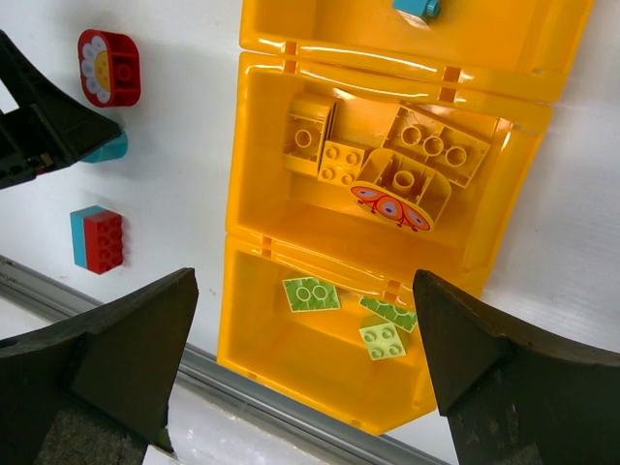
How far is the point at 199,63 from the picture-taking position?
0.322 metres

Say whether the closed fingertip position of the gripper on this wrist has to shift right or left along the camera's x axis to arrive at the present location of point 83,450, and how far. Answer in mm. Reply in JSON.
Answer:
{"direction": "left", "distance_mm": 44}

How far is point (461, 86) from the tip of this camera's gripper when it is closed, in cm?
12.2

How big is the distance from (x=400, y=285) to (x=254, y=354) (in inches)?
6.01

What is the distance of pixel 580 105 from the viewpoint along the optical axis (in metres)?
0.233

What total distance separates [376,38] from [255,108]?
0.330 ft

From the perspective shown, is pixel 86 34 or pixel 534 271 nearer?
pixel 534 271

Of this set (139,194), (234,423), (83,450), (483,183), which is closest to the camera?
(83,450)

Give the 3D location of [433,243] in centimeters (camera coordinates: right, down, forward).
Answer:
(8.6, 1.0, 28.4)

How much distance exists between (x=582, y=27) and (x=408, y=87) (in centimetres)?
9.6

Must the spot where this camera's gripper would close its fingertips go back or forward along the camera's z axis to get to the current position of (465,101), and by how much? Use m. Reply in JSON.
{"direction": "forward", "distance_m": 0.038}

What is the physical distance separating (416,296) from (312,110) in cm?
17.5

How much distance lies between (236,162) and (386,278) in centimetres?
12.1

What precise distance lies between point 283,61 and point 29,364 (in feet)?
0.636

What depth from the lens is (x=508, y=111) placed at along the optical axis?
0.196 meters

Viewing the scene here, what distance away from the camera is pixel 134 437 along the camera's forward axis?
0.328 feet

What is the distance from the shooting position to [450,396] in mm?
107

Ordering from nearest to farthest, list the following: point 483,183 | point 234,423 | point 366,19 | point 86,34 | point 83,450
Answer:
point 83,450 < point 483,183 < point 366,19 < point 86,34 < point 234,423

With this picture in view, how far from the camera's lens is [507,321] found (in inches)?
3.65

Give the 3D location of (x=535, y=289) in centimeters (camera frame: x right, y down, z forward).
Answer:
(15.9, 4.4, 27.7)

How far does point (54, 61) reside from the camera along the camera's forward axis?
0.383m

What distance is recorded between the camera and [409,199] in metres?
0.250

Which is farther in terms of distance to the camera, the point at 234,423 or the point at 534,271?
the point at 234,423

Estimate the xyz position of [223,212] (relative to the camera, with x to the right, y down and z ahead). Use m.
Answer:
(-0.091, -0.016, 0.362)

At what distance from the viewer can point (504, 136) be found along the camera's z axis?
21.6 cm

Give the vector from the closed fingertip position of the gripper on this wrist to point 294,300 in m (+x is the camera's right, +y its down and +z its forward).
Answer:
(-0.015, 0.043, 0.182)

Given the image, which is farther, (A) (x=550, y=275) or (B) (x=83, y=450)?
(A) (x=550, y=275)
